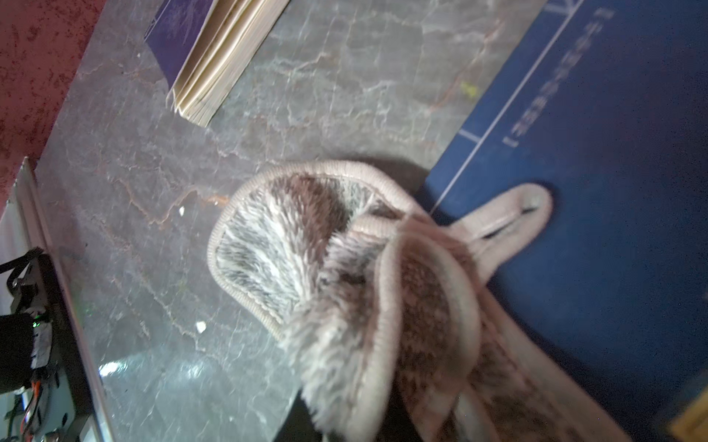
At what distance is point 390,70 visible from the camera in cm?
12.5

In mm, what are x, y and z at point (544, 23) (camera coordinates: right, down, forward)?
(72, -67, 91)

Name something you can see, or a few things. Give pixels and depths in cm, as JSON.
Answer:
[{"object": "dark blue book", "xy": [594, 191], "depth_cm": 8.0}, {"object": "fuzzy brown-and-white cloth", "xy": [306, 249], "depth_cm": 9.4}]

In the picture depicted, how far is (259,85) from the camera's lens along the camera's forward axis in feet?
0.55

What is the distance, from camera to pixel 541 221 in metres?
0.08

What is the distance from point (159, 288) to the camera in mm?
187

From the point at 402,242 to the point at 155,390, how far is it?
0.679ft

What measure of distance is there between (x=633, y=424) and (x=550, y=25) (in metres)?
0.12

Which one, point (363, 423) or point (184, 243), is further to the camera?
point (184, 243)

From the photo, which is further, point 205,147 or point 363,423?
point 205,147

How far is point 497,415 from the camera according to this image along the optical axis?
7.8cm

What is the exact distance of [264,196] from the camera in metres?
0.11

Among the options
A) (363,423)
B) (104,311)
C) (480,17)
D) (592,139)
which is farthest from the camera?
(104,311)

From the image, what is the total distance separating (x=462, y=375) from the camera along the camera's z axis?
0.07m

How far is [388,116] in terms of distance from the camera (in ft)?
0.40

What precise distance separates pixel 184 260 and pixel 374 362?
17.0cm

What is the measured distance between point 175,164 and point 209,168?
4.6 centimetres

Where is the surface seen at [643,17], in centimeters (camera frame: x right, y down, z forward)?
(9.4, -6.0, 7.9)
